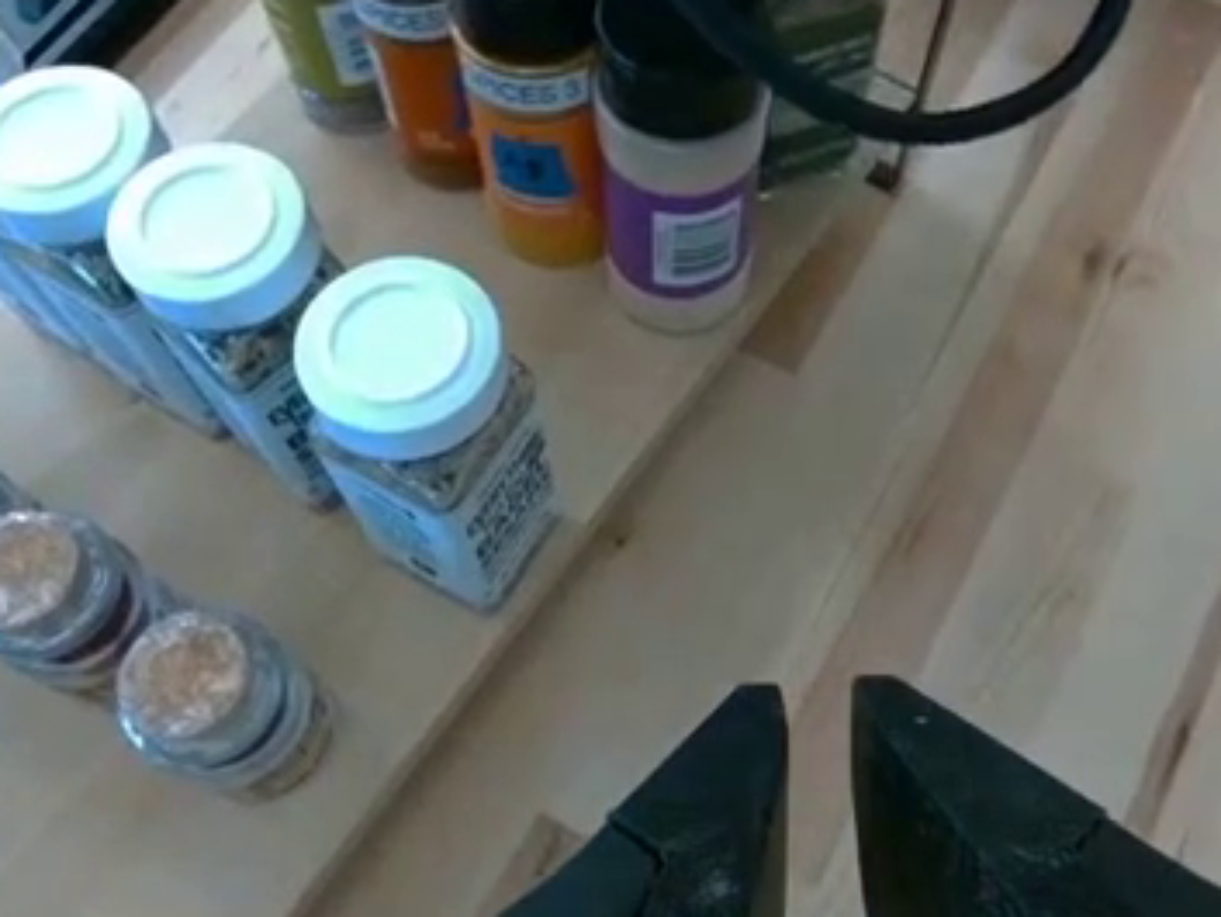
Jaw opening for the lid near (399, 337)? 0.046 m
Depth of the lid near (399, 337) from the viewer? 0.244 m
